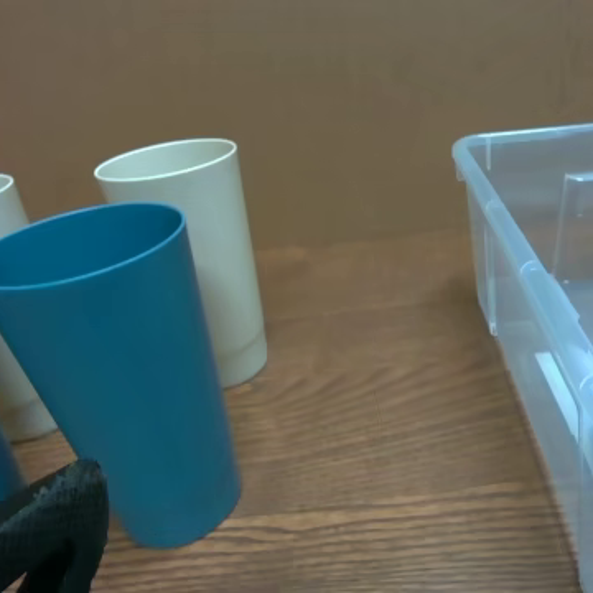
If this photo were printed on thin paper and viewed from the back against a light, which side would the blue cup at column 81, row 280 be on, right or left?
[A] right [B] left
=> [A]
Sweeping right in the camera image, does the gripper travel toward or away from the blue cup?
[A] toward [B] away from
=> [B]
